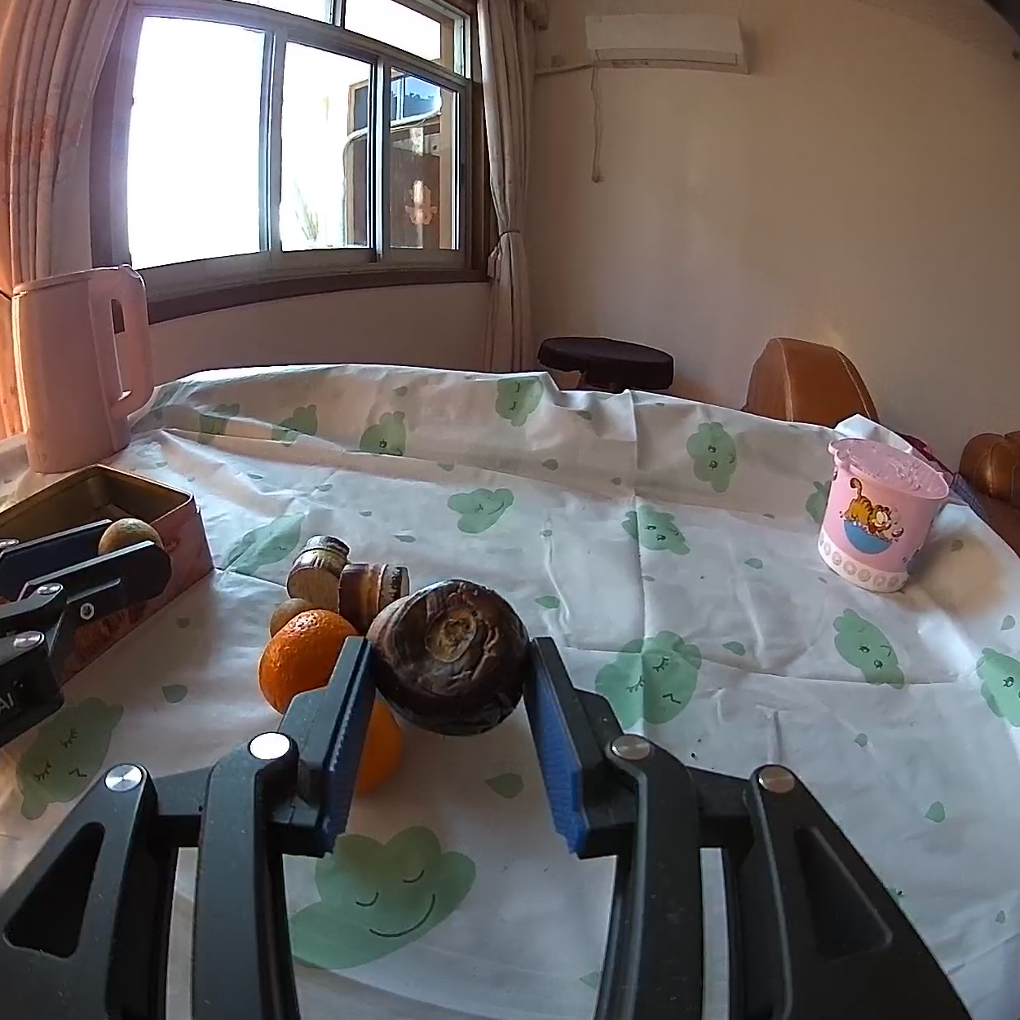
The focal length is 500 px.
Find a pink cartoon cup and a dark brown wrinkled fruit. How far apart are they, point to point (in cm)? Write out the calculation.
Pink cartoon cup: pixel (867, 521), depth ~ 24.6 cm
Dark brown wrinkled fruit: pixel (450, 646), depth ~ 10.9 cm
Difference in the image plane ~ 28.2 cm
Depth difference = 24.6 - 10.9 = 13.7 cm
Total distance = sqrt(difference in the image plane**2 + depth difference**2) = sqrt(28.2**2 + 13.7**2) = 31.4 cm
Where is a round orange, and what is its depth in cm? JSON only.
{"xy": [301, 653], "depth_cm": 17.7}
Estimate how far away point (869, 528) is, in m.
0.246
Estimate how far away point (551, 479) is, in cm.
39.2
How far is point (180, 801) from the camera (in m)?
0.063
